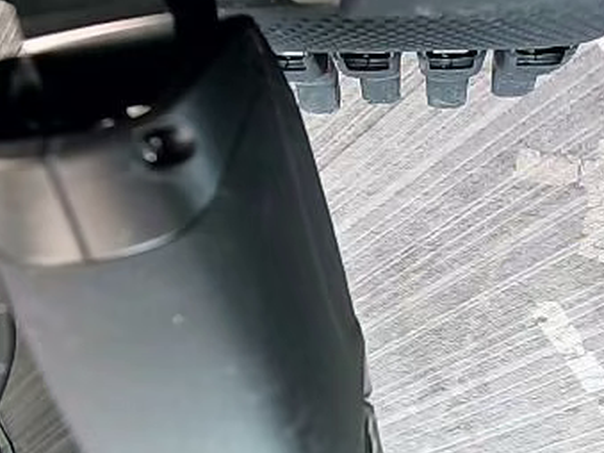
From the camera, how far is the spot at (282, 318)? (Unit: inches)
2.2 inches
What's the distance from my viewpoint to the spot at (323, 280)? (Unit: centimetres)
6.7 centimetres
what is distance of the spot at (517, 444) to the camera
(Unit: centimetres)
78.4 centimetres
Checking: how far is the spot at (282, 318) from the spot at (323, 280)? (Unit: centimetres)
1.2 centimetres
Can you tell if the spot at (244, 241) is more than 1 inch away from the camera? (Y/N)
Y
